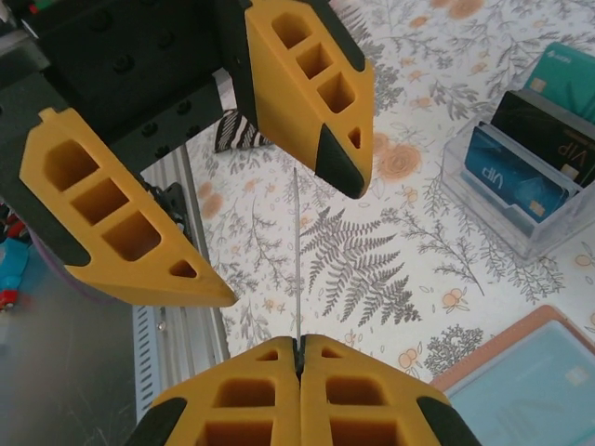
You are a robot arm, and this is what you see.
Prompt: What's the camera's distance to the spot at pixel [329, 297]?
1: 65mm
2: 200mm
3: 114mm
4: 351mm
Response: 4

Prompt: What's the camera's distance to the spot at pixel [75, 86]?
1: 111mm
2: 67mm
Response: 1

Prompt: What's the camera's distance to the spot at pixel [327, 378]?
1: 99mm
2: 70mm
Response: 2

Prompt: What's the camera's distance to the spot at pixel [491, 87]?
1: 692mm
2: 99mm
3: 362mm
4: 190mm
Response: 3

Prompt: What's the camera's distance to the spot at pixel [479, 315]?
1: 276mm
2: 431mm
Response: 1

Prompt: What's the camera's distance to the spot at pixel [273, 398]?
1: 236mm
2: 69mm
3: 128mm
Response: 2

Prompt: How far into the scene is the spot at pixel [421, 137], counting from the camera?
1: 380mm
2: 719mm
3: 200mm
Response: 1

